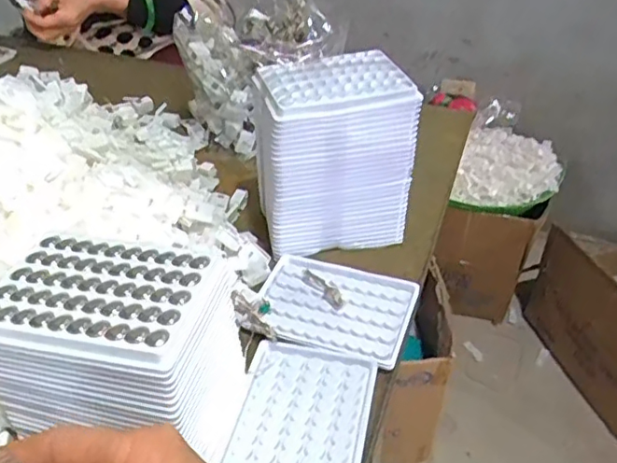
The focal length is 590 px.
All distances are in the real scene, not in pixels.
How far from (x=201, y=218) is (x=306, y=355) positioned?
0.610 feet

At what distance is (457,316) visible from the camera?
1.389 m

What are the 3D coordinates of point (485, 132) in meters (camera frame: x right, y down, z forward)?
(0.443, -0.248, 1.466)

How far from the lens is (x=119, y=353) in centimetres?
31.6

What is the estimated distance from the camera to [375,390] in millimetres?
444

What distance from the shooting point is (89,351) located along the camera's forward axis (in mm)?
321

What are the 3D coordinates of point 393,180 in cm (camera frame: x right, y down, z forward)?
(7.8, -4.7, 54.0)

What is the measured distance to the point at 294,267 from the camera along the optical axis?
1.761 feet

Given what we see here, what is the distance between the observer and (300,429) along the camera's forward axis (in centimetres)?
41.0

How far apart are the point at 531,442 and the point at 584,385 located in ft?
0.543

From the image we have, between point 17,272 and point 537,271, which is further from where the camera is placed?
point 537,271

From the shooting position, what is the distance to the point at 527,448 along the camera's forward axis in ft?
3.880

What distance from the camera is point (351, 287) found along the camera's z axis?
516 millimetres

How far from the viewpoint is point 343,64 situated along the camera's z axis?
1.734ft

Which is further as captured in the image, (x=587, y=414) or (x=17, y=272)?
(x=587, y=414)

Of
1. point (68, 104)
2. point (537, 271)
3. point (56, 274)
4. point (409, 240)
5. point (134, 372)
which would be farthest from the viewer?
point (537, 271)

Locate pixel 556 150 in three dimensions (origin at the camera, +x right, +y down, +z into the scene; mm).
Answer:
(576, -187, 1364)

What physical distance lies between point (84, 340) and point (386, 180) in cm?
31.1

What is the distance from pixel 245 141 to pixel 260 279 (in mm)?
229

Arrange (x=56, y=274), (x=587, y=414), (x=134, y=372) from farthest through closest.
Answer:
1. (x=587, y=414)
2. (x=56, y=274)
3. (x=134, y=372)

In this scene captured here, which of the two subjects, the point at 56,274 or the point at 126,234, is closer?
the point at 56,274

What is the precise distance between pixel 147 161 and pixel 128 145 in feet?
0.293

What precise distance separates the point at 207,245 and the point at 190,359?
0.227 m
